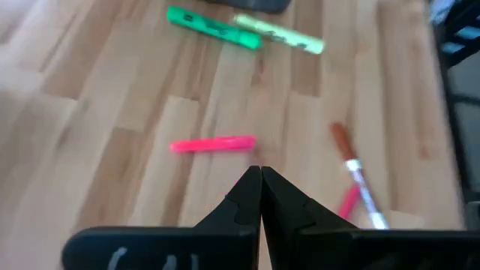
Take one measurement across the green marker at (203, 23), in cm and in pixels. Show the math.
Actual span ≈ 12.2 cm
Edge pixels: (167, 12), (261, 43)
Span in the image = √((261 - 167)² + (43 - 12)²) = 99 px
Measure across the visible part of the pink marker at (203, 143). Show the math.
Actual span ≈ 8.7 cm
Edge pixels: (170, 145), (255, 142)
Span in the image = √((255 - 170)² + (145 - 142)²) = 85 px
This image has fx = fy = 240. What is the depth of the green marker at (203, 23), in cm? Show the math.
Depth = focal length · actual span / span in the image = 240 · 12.2 / 99 = 29.6 cm
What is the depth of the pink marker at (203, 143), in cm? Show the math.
Depth = focal length · actual span / span in the image = 240 · 8.7 / 85 = 24.6 cm
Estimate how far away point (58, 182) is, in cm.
22.0
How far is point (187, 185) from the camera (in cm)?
23.9
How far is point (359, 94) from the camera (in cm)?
31.6
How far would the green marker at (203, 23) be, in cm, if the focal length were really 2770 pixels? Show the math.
Depth = focal length · actual span / span in the image = 2770 · 12.2 / 99 = 341.4 cm
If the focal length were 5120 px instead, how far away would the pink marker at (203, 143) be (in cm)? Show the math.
Depth = focal length · actual span / span in the image = 5120 · 8.7 / 85 = 524.0 cm
